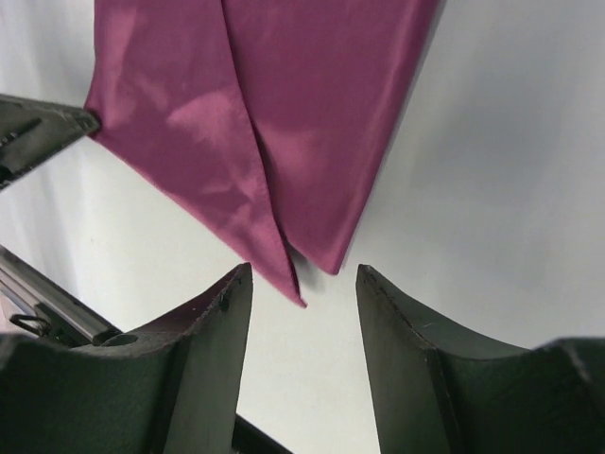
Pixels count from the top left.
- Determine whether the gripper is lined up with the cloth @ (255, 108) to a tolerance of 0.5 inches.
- No
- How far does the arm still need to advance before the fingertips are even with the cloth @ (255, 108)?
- 3.7 inches
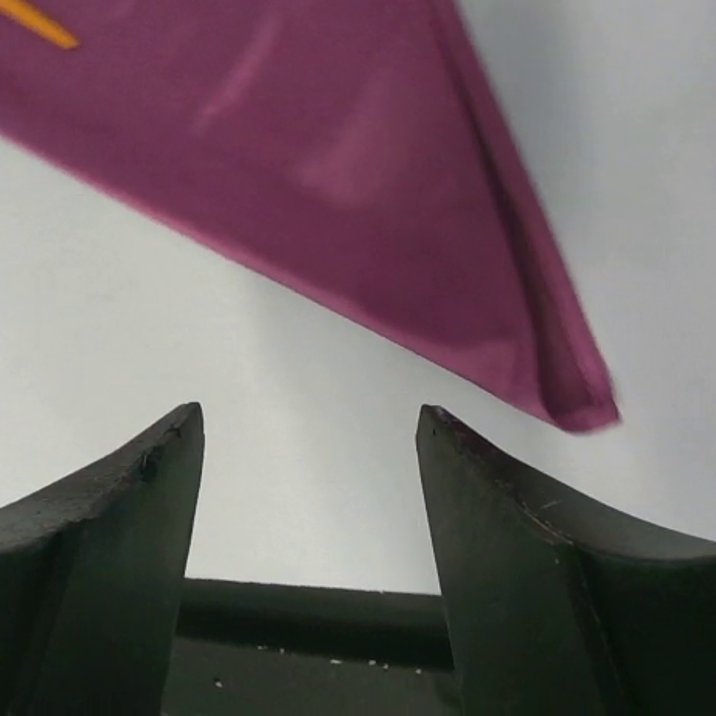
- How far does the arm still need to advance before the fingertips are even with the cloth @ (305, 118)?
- 4.7 inches
